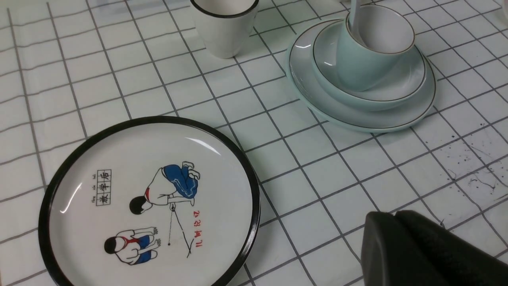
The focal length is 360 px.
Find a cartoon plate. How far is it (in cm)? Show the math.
Pixel: (149, 219)
Endpoints: (43, 201), (259, 201)
Apparent size = 259 - 43 = 216 px
Actual size ≈ 18.7 cm
Distance = focal length · actual size / apparent size = 360 · 18.7 / 216 = 31.2 cm
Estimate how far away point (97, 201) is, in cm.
32.9
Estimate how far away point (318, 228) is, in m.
0.34
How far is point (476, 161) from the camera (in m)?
0.40
